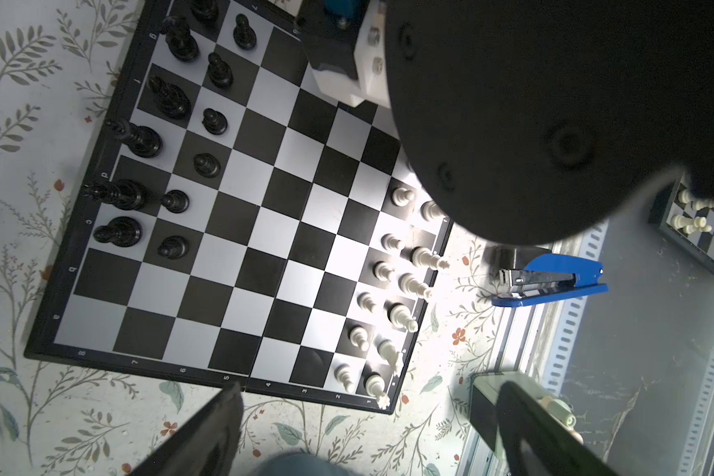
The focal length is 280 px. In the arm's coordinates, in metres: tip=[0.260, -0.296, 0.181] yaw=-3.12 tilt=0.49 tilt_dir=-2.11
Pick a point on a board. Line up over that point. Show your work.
Board: pixel (247, 311)
Spot straight below the gripper: (317, 293)
Gap right in the image ≈ -0.056 m
Gap up in the image ≈ -0.010 m
Image right, in the arm's axes = (cos(yaw), sin(yaw)) = (cos(-3.12), sin(-3.12)) = (-1.000, -0.022)
Image up, in the arm's axes = (-sin(yaw), cos(yaw)) = (0.022, -1.000)
Move = gap right · image right + gap up · image up = -0.056 · (-1.000, -0.022) + (-0.010) · (0.022, -1.000) = (0.056, 0.011) m
New position = tip + move = (0.260, -0.296) + (0.056, 0.011) = (0.316, -0.285) m
Distance to move = √(0.056² + 0.011²) = 0.057 m
Lined up before the move (within 0.02 m)? 0.057 ≥ 0.02, so no
